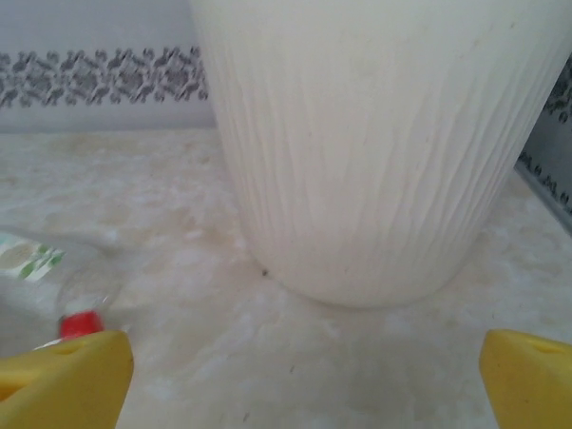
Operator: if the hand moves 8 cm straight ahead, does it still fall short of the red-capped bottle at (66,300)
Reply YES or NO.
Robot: YES
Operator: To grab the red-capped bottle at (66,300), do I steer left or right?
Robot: left
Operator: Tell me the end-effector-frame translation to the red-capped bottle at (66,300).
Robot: 16.4 cm to the left, 9.6 cm down, 13.4 cm forward
